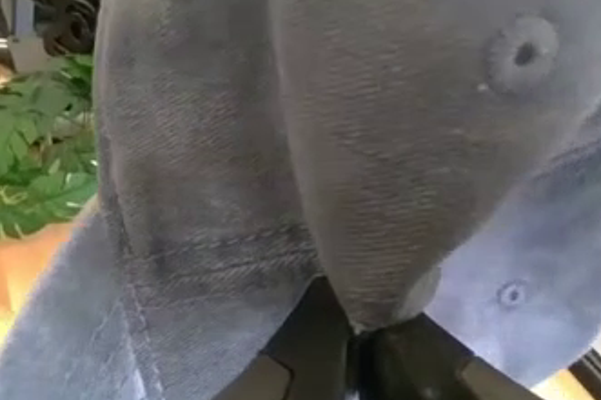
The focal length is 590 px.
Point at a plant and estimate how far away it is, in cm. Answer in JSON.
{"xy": [29, 182], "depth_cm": 48.0}
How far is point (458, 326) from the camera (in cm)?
12.1
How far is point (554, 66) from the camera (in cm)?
8.9
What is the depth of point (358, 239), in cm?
9.7
